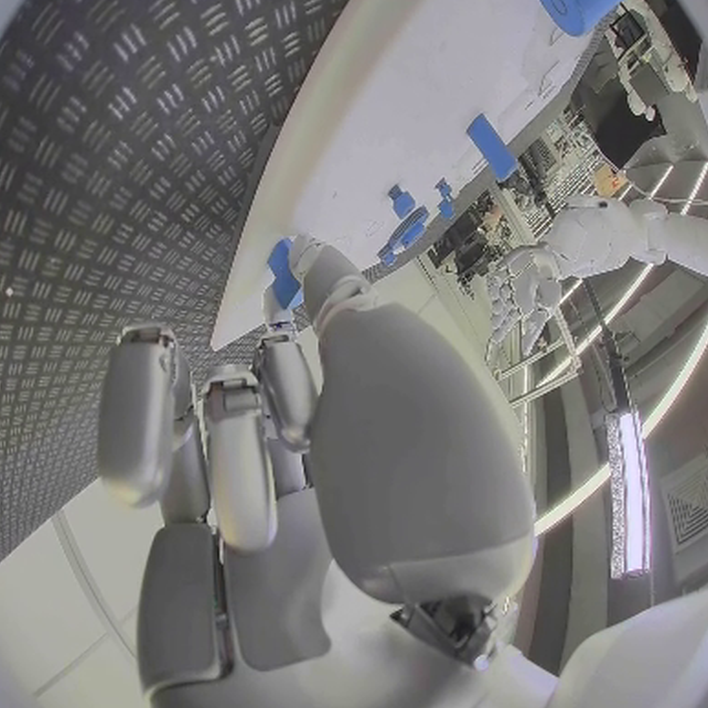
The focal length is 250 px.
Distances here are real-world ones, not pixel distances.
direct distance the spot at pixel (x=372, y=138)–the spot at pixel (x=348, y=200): 3 centimetres.
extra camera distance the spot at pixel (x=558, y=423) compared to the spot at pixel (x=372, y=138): 200 centimetres.
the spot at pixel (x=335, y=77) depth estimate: 6 centimetres.
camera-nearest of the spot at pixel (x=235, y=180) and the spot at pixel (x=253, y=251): The spot at pixel (x=235, y=180).
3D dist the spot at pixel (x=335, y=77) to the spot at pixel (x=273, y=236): 7 centimetres.
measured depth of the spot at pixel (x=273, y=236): 11 centimetres.
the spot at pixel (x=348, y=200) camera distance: 11 centimetres.
